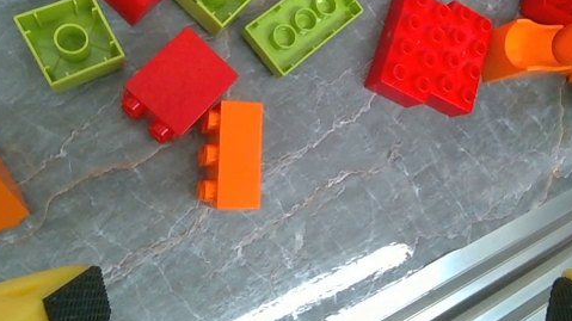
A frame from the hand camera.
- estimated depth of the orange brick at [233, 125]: 0.208m
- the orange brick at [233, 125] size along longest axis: 0.047m
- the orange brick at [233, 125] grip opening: 0.027m
